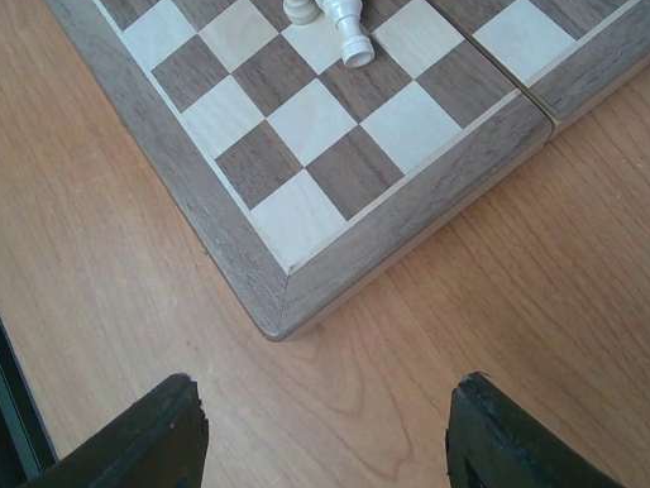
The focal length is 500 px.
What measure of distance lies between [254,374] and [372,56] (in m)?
0.15

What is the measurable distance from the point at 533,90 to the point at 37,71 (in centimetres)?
27.2

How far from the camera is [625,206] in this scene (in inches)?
8.08

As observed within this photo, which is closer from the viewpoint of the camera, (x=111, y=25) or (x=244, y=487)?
(x=244, y=487)

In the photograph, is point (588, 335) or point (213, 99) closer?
point (588, 335)

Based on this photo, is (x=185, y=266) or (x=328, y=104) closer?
(x=328, y=104)

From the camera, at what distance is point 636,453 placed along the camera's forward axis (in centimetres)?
18.9

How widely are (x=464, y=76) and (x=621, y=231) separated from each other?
0.299 feet

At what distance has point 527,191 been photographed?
0.704 ft

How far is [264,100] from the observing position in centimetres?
22.1

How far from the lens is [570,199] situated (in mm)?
210

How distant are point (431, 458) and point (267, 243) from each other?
0.11 m

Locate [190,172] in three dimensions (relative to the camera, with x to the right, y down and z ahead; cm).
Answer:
(-6.1, -3.2, 22.3)

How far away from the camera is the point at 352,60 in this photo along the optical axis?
0.686 ft

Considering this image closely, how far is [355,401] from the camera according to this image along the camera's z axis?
21.3 cm

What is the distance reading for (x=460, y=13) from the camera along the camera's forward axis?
20.9cm

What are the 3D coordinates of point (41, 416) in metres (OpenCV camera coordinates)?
(-0.140, 0.085, 0.243)

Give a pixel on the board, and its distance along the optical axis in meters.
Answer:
(294,127), 0.216 meters
